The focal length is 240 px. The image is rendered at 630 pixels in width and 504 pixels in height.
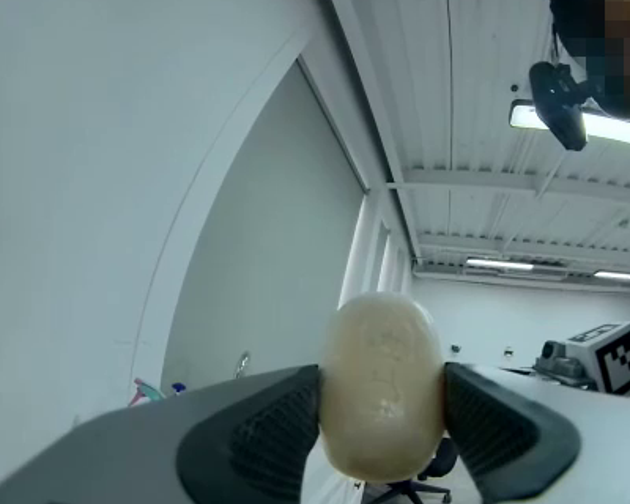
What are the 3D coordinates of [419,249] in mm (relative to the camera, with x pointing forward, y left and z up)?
(3887, -1828, 43)

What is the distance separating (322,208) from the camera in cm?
168.2

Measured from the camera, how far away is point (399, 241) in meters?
3.37

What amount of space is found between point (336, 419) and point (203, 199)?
30.18 inches

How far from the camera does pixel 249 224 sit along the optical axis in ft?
3.75

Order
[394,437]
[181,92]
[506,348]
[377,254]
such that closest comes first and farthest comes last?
1. [394,437]
2. [181,92]
3. [377,254]
4. [506,348]

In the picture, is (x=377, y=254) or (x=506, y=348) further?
(x=506, y=348)

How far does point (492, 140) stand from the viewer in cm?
154.1

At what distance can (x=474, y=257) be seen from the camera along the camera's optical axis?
3427mm

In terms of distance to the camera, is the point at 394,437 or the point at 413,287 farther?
the point at 413,287

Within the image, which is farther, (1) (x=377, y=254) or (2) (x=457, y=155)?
(1) (x=377, y=254)

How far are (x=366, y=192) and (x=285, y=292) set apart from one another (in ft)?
4.67

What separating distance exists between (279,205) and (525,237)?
361.4 cm

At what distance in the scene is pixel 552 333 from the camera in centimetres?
301.2

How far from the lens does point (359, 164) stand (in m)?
2.00

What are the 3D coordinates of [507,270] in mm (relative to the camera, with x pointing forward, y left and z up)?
(3491, -3584, -358)

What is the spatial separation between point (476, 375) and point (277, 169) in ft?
4.30

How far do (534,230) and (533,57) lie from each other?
2651mm

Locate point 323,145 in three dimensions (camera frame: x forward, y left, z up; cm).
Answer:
(159.9, -3.8, 74.4)

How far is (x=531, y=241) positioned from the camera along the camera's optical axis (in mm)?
2725

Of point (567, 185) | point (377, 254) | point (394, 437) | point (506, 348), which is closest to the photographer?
point (394, 437)

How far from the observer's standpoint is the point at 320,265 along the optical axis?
5.734ft

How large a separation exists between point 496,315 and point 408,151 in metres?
3.87
